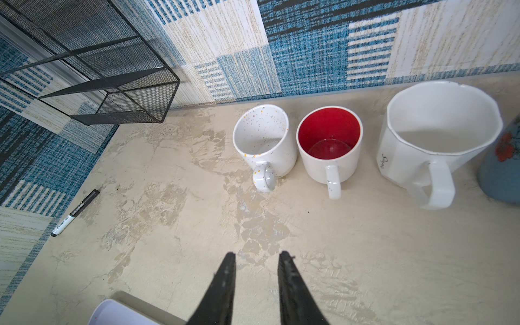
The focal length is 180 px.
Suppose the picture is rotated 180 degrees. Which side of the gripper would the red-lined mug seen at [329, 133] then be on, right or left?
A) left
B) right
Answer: A
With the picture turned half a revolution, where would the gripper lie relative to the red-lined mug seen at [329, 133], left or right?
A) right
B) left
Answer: A
